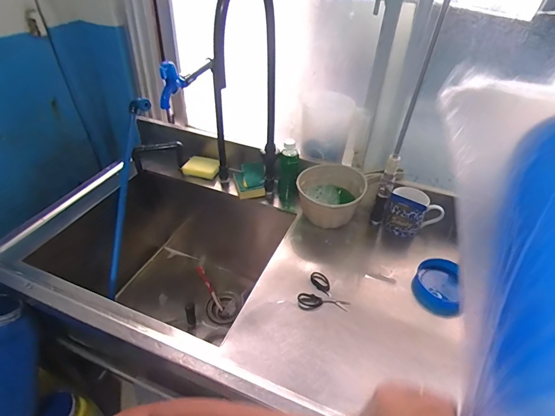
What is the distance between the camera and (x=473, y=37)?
748 mm

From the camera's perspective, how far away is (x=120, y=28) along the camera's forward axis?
3.117ft

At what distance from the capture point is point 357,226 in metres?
0.923

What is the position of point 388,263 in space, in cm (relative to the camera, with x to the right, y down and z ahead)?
(30.4, 15.2, 94.5)

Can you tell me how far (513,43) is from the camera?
73.7cm

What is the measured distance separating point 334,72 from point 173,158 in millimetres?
528

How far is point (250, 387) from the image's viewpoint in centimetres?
58.4

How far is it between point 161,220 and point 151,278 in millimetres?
210

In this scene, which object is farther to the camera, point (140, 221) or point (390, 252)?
point (140, 221)

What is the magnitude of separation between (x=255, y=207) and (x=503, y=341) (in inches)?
42.47

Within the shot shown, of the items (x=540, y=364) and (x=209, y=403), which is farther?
(x=209, y=403)

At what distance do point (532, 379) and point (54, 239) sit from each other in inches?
37.24

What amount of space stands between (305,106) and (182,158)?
1.341ft

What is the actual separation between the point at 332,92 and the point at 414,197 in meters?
0.354

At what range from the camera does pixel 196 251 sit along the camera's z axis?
1.399m

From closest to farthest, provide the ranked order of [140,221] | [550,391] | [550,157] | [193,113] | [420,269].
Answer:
[550,391] → [550,157] → [420,269] → [140,221] → [193,113]

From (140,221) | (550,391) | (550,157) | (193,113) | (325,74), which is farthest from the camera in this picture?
(193,113)

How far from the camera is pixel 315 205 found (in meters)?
0.876

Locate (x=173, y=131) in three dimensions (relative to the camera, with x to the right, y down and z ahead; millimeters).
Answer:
(-318, -233, 1053)

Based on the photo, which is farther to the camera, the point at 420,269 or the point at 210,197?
the point at 210,197

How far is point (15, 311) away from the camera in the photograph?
0.755 m

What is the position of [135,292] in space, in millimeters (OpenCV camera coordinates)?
(-479, 285, 1161)

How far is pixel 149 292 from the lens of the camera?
1.175m
